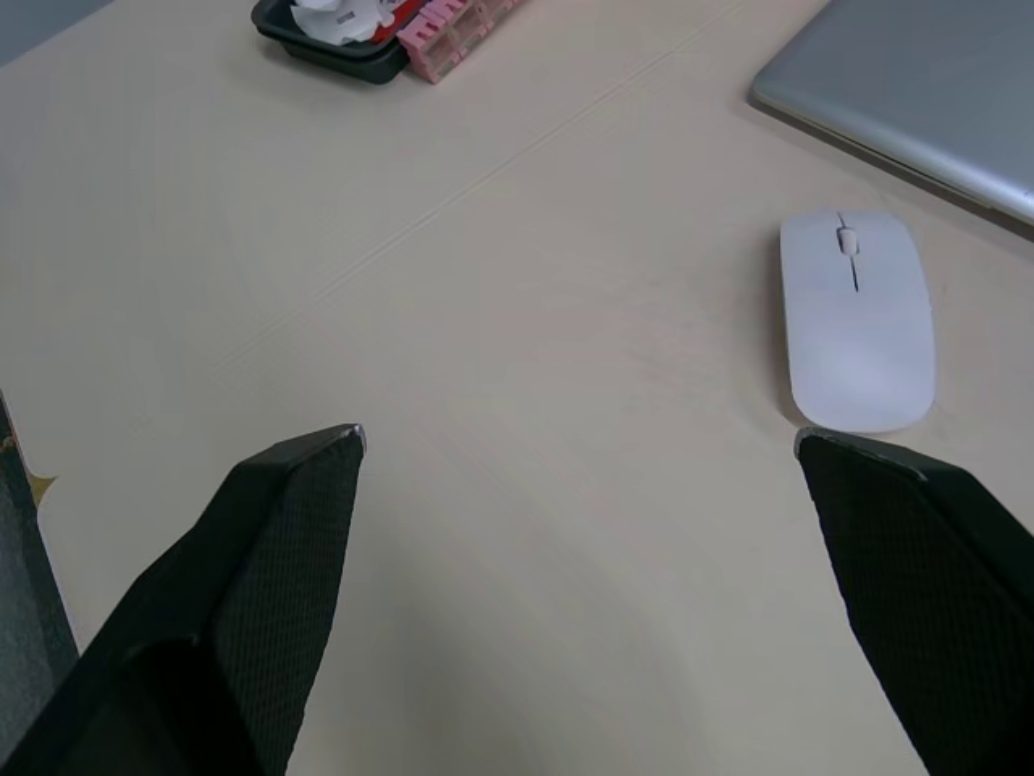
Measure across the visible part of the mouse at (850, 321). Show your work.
Actual size ≈ 5.7 cm
Edge pixels: (786, 326), (932, 316)
Size in pixels = √((932 - 786)² + (326 - 316)²) = 146 px
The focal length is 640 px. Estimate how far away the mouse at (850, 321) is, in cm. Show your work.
Distance from the camera = focal length × actual size / size in pixels = 640 × 5.7 / 146 = 25.0 cm
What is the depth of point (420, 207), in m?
0.371
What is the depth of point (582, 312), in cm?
31.2
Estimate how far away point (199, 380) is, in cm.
34.9
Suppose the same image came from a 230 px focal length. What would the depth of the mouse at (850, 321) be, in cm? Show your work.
Distance from the camera = focal length × actual size / size in pixels = 230 × 5.7 / 146 = 9.0 cm
